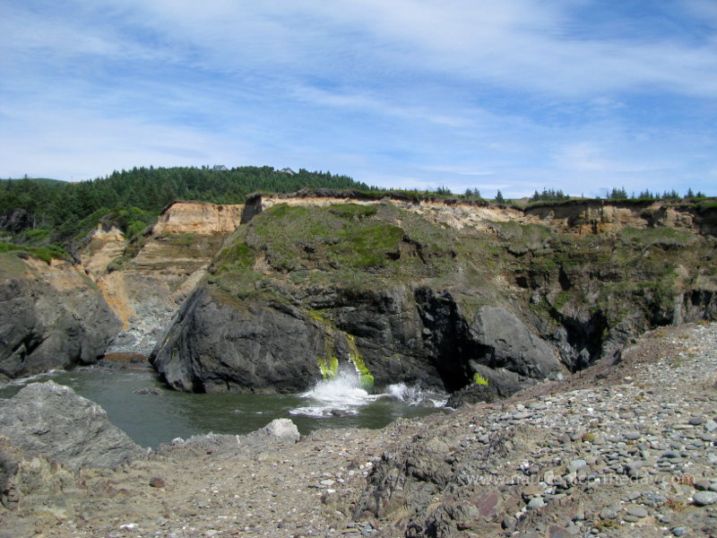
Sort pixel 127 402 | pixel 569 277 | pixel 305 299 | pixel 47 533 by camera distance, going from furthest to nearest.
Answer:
1. pixel 569 277
2. pixel 305 299
3. pixel 127 402
4. pixel 47 533

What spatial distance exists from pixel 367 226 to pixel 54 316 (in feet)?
69.1

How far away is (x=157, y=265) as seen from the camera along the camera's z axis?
5184cm

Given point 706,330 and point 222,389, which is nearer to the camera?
point 706,330

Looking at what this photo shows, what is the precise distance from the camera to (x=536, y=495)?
1034 cm

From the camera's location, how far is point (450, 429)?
47.2ft

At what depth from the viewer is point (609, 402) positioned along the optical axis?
1397cm

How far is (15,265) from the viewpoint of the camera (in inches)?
1453

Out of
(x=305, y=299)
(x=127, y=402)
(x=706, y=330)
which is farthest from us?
(x=305, y=299)

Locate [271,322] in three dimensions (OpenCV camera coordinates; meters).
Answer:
(-4.90, 2.99, 33.56)

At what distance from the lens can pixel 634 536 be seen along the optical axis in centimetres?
838

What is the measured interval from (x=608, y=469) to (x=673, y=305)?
3029cm

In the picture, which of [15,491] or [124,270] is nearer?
[15,491]

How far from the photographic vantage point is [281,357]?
32.8 metres

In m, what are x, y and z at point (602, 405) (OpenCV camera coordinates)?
(5.62, 3.14, 13.75)

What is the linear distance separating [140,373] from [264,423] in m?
15.1

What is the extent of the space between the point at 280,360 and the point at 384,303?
6883mm

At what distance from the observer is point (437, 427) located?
15836 millimetres

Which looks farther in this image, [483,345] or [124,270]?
[124,270]

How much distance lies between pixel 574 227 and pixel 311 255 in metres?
22.6

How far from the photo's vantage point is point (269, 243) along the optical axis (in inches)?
1580

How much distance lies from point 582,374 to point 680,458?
10.1m

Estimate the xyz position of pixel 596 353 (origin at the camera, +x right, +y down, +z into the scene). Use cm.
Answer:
(1486, 529, 3734)
